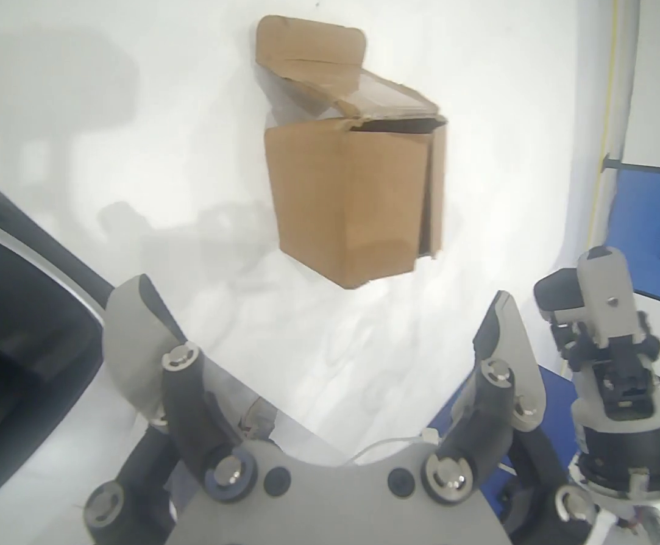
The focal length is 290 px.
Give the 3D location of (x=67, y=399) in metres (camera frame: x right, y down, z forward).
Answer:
(-0.408, 0.197, 0.439)

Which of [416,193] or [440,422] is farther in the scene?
[440,422]

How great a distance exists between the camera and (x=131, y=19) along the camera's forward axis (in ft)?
0.43

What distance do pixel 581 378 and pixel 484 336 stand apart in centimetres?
13.9

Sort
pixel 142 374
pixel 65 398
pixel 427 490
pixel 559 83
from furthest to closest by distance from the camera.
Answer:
pixel 65 398, pixel 559 83, pixel 142 374, pixel 427 490

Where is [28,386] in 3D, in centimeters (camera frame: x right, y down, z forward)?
(-50.2, 18.9, 46.4)

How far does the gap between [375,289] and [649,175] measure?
3423mm

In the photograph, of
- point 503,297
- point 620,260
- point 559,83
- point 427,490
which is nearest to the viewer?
point 427,490

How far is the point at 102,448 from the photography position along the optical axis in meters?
0.49

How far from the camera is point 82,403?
449mm

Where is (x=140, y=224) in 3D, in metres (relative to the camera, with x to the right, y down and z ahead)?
(-0.105, -0.027, 0.163)

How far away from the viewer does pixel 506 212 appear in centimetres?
39.7

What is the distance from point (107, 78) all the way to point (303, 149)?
0.10m

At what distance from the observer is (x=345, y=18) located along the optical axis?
186mm

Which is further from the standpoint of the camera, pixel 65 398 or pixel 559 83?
pixel 65 398

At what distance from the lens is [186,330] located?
19.7 centimetres

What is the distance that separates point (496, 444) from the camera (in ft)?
0.21

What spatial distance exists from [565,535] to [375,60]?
0.26 meters

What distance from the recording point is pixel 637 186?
2.34m

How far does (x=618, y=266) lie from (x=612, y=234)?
383.9 cm

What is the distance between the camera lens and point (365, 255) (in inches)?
6.03

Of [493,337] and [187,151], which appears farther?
[187,151]

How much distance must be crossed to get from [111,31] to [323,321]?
0.747 feet
